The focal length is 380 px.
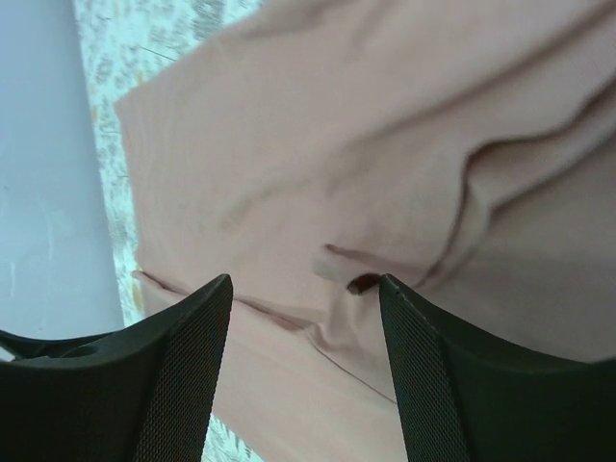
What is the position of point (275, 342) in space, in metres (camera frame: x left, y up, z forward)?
(0.024, -0.078, 0.274)

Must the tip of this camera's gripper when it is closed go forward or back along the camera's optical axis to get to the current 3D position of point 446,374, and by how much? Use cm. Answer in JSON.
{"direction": "back", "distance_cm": 7.2}

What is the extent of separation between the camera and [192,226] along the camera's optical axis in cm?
35.7

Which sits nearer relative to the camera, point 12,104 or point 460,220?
point 460,220

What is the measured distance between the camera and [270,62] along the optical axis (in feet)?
0.736

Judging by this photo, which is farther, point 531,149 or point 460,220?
point 460,220

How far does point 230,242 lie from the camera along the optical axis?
0.986 ft

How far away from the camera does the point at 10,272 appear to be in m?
0.602

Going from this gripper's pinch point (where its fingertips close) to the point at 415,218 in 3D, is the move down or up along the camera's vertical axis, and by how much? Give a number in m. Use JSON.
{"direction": "up", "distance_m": 0.026}

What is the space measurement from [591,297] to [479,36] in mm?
96

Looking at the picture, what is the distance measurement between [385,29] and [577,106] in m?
0.084

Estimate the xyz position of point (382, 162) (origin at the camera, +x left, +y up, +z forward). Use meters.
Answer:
(-0.034, 0.034, 0.174)

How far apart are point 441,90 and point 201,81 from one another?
209 mm

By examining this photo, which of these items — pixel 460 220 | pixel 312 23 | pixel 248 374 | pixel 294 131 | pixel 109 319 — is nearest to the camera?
pixel 460 220

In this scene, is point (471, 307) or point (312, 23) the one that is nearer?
point (471, 307)

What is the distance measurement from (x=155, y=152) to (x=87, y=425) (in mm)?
385

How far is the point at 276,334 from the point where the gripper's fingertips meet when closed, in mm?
131

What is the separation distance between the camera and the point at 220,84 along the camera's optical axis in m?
0.272

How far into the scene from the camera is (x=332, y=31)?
183mm

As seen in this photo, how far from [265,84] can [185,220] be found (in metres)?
0.183

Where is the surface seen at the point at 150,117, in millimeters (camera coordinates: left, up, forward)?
(164, 122, 392)

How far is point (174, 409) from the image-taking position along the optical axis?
8.7cm

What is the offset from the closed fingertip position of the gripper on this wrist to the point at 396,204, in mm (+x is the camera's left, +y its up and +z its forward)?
(-41, 33, 22)

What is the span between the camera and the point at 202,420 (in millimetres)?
110

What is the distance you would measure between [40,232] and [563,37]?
0.735 m

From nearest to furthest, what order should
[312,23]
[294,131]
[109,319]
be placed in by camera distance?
[312,23] → [294,131] → [109,319]

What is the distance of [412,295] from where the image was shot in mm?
118
